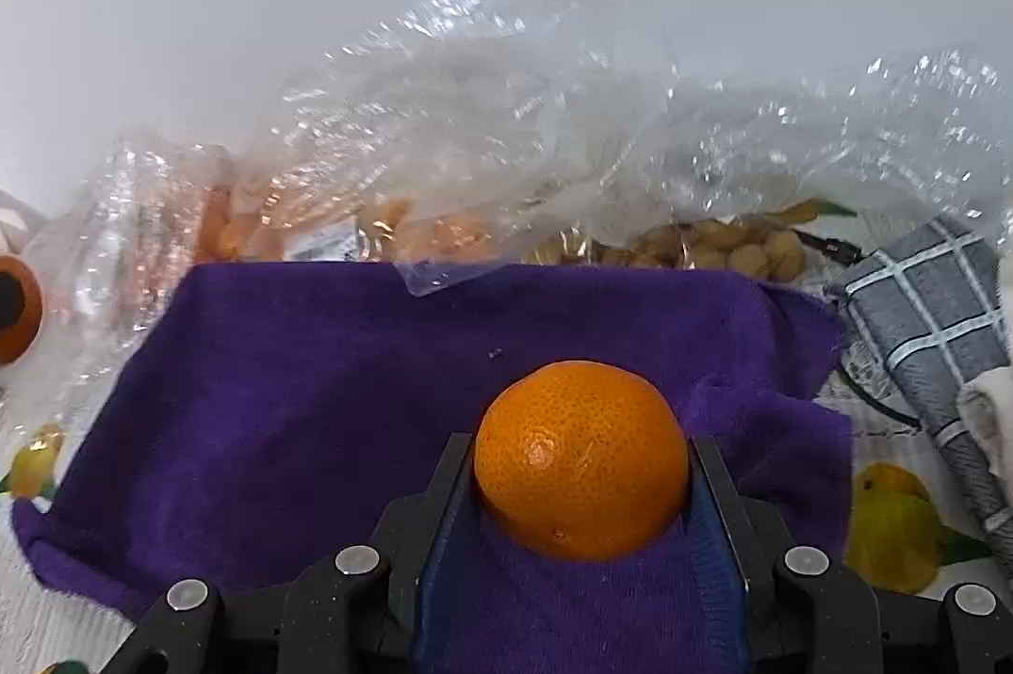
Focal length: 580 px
- Before I do anything, I need to know how wide the oval orange fruit seen at (x=582, y=467) is. Tell me briefly.
- I'd put it at 4.0 centimeters.
- Which is further off, the oval orange fruit seen at (x=582, y=467) or the grey checked cloth? Tell me briefly.
- I think the grey checked cloth.
- what depth is the purple towel at
Tell me briefly.
- 27.4 centimeters, roughly.
